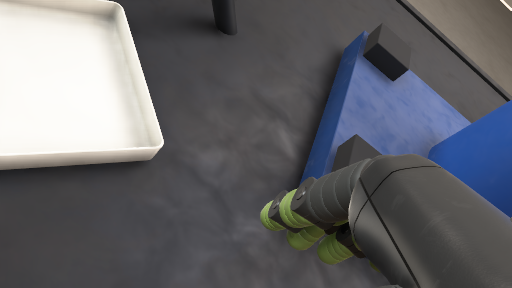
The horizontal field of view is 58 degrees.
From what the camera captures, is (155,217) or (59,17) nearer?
(155,217)

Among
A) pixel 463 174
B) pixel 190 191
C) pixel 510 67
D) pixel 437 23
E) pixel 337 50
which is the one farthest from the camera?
pixel 510 67

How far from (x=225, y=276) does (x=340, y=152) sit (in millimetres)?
241

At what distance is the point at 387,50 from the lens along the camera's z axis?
0.834 metres

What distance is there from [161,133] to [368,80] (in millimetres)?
435

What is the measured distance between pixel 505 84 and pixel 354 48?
3.753 m

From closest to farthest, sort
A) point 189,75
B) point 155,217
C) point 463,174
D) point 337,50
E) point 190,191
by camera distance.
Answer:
point 155,217
point 190,191
point 189,75
point 463,174
point 337,50

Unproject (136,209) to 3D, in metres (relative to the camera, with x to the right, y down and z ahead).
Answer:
(-0.133, 0.073, 0.510)

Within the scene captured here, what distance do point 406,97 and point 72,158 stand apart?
2.061 feet

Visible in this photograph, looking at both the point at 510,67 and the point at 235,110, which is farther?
the point at 510,67

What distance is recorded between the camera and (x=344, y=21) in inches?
40.14

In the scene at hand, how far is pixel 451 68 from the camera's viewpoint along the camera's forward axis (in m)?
1.233

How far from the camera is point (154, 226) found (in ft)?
1.681

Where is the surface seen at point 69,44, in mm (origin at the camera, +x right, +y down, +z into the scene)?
(-230, -123, 566)

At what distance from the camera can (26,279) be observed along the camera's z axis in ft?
1.362

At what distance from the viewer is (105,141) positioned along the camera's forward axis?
1.728ft

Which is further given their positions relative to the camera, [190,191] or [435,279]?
[190,191]

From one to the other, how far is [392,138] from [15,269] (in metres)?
0.583

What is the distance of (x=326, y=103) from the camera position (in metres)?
0.821

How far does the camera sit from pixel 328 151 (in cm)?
66.2

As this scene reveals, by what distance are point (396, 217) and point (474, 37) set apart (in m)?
4.661

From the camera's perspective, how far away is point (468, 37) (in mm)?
4120

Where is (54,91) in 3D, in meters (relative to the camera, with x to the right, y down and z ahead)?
(-0.229, -0.060, 0.522)
